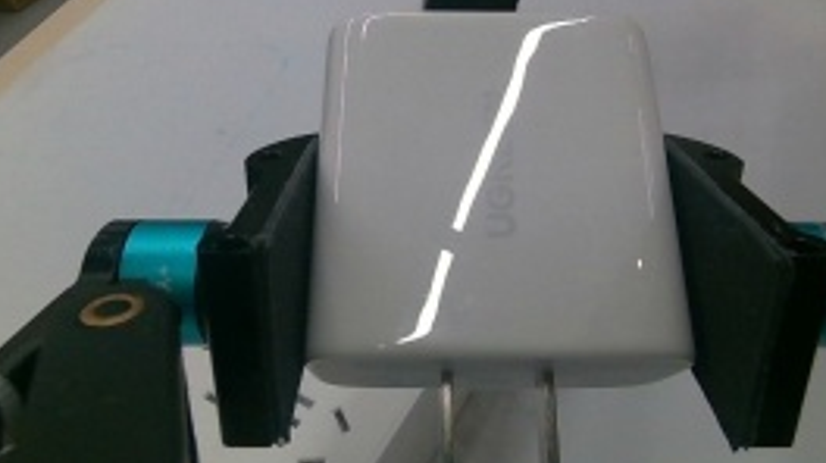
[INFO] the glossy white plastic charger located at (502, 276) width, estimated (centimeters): 5.0
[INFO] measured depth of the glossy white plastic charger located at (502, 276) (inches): 3.5
